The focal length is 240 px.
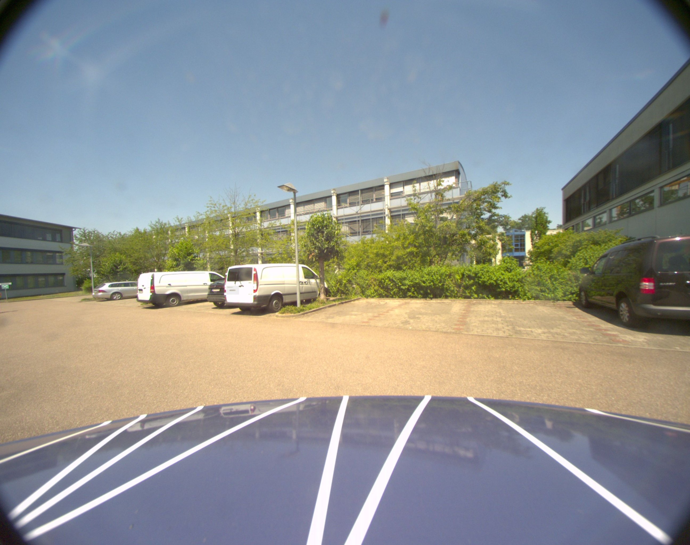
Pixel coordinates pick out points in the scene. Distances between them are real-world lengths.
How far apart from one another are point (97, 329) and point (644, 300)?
15029mm

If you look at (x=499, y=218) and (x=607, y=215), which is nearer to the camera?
(x=499, y=218)

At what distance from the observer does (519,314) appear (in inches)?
303

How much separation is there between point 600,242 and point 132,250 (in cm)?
4117

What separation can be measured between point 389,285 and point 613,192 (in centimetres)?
1857

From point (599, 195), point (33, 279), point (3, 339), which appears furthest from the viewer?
point (33, 279)

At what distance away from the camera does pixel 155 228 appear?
3114 cm

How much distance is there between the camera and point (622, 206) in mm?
15317

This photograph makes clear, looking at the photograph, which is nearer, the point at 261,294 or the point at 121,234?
the point at 261,294

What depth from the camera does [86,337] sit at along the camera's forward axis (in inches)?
294

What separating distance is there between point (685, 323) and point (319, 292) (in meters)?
9.14

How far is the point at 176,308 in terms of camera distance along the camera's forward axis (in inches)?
513

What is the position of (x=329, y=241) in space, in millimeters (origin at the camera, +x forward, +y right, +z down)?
(9875, -696, -1364)

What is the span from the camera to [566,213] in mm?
26650

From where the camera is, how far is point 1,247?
93.2 feet

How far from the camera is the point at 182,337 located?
22.3 ft

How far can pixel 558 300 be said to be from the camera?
816cm

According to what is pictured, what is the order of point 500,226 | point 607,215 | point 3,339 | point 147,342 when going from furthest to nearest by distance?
1. point 607,215
2. point 500,226
3. point 3,339
4. point 147,342

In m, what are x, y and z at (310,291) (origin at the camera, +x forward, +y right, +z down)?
(11.09, -1.65, 0.76)

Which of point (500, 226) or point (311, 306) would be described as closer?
point (311, 306)

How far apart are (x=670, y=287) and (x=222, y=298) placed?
451 inches

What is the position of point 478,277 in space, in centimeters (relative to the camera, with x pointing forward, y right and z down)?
(945, 517, 10)

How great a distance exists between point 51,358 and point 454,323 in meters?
10.00
